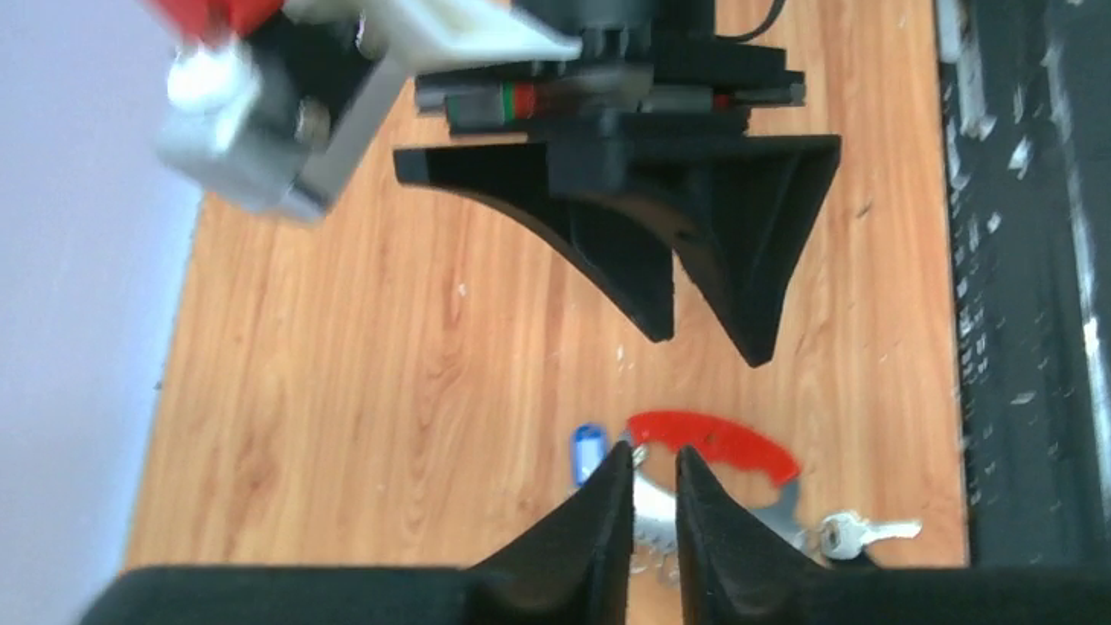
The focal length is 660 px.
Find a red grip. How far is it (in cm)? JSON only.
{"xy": [730, 442], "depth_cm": 41.1}
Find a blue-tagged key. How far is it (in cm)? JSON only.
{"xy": [587, 438], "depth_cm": 44.5}
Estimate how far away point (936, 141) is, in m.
0.406
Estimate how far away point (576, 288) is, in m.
0.480
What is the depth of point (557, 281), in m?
0.489
